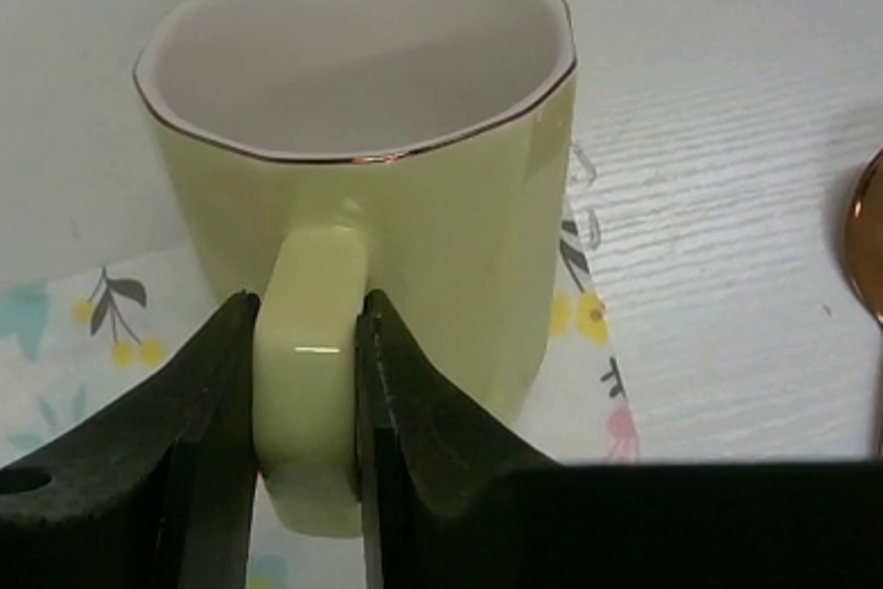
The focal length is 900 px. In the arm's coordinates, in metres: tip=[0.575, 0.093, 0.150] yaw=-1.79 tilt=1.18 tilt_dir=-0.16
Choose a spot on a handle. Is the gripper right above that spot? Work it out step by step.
Handle: at (303, 375)
Spot straight below the gripper: (309, 316)
Error right in the image ≈ 0.003 m
Error up in the image ≈ -0.012 m
Image right, in the arm's axes = (cos(yaw), sin(yaw)) = (cos(-1.79), sin(-1.79)) = (-0.217, -0.976)
Image up, in the arm's axes = (-sin(yaw), cos(yaw)) = (0.976, -0.217)
Move = error right * image right + error up * image up = 0.003 * (-0.217, -0.976) + (-0.012) * (0.976, -0.217) = (-0.012, 0.000) m
Target = tip + move = (0.575, 0.093) + (-0.012, 0.000) = (0.563, 0.093) m
Length of the move = sqrt((-0.012)^2 + 0.000^2) = 0.012 m
Lined up (within 0.02 m)? 0.012 < 0.02, so yes
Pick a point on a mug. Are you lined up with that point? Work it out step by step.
Mug: at (394, 165)
Spot straight below the gripper: (309, 316)
Error right in the image ≈ 0.014 m
Error up in the image ≈ 0.029 m
Image right, in the arm's axes = (cos(yaw), sin(yaw)) = (cos(-1.79), sin(-1.79)) = (-0.217, -0.976)
Image up, in the arm's axes = (-sin(yaw), cos(yaw)) = (0.976, -0.217)
Move = error right * image right + error up * image up = 0.014 * (-0.217, -0.976) + 0.029 * (0.976, -0.217) = (0.025, -0.020) m
Target = tip + move = (0.575, 0.093) + (0.025, -0.020) = (0.600, 0.073) m
Length of the move = sqrt(0.025^2 + (-0.020)^2) = 0.032 m
Lined up (within 0.02 m)? 0.032 >= 0.02, so no
